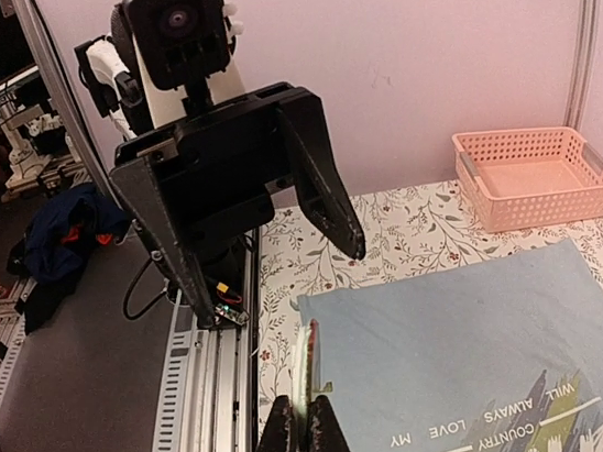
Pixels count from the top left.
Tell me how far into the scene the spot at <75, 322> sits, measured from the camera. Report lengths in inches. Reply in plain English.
Relative to the camera, the spot at <75, 322> sits at a depth of 23.0 inches.
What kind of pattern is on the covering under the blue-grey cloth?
Floral, with leafy sprigs
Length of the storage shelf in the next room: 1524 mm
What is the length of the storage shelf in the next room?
The storage shelf in the next room is 1524 mm long.
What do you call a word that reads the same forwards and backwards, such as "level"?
A palindrome
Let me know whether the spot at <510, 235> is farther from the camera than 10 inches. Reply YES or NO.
YES
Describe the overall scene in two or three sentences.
A black robot gripper reaches in from the upper left over a covered table, where a blue-grey cloth with printed lettering is spread out. A pink basket sits behind the cloth near a pale wall. Metal rails and a cluttered area with dark clothing are visible on the left.
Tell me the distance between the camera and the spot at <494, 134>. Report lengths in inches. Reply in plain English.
The picture puts the spot at <494, 134> at a depth of 26.1 inches.
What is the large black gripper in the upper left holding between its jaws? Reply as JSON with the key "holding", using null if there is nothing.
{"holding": null}
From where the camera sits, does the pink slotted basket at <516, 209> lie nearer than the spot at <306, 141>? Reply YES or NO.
NO
